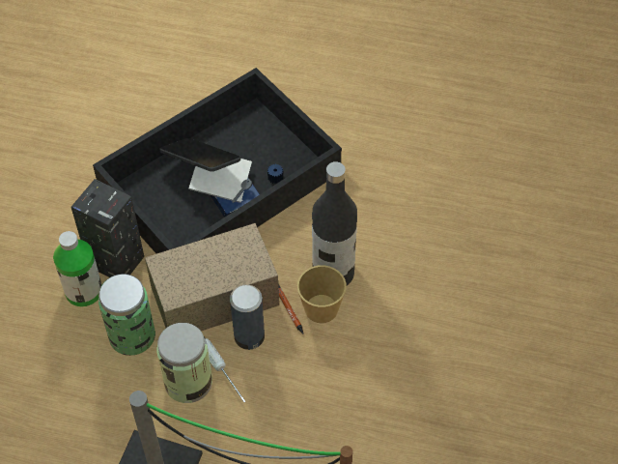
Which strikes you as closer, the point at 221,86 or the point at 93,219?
the point at 93,219

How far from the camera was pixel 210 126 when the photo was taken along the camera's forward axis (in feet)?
7.572

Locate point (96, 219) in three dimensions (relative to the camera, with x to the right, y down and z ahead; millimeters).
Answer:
(-355, -20, 1960)

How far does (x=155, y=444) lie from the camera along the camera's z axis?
71.09 inches

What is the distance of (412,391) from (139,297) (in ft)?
1.587

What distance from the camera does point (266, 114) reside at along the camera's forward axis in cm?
232.4

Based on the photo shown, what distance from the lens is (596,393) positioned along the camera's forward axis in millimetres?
1977

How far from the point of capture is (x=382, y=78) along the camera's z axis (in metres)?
2.381

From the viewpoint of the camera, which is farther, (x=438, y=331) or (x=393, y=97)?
(x=393, y=97)

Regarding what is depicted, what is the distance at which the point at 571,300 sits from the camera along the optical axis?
6.829ft

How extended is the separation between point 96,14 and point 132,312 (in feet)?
2.755

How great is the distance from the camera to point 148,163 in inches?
88.79

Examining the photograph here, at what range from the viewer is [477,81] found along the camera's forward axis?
2.375 meters

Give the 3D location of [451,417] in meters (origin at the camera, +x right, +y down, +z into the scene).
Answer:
(0.237, 0.307, 1.953)

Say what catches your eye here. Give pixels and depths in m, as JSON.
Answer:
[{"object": "screwdriver", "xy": [218, 362], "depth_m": 1.990}]

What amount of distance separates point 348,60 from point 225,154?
1.307 ft

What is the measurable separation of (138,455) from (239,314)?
0.279m

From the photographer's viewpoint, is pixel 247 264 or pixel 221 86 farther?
pixel 221 86
